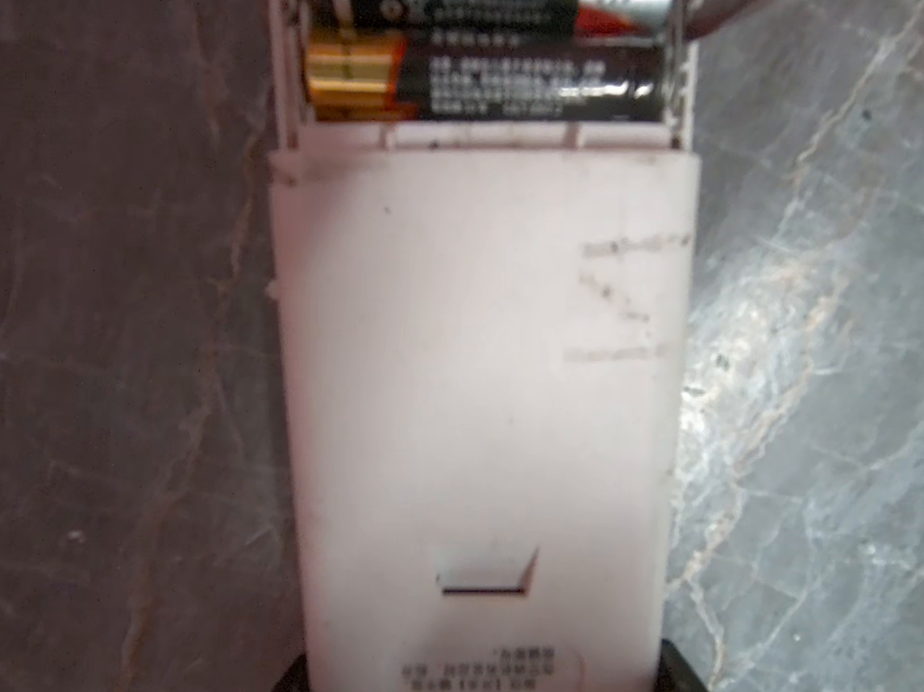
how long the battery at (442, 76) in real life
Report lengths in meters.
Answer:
0.044 m
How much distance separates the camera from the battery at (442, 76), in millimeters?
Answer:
66 mm
